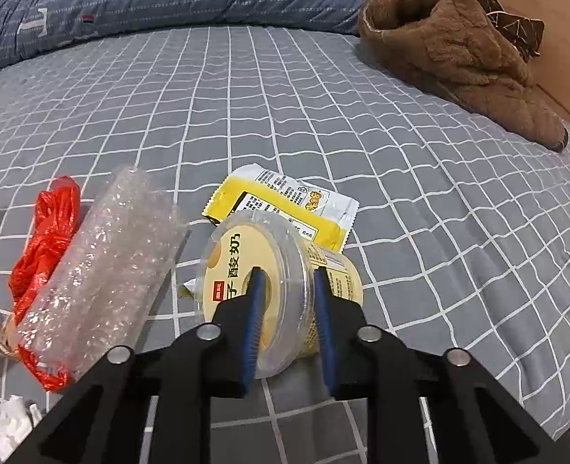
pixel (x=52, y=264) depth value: 14 centimetres.
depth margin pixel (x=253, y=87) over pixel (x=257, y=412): 25 centimetres.
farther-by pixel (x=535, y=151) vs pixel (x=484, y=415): 31 centimetres.
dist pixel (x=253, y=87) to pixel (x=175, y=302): 33 centimetres.
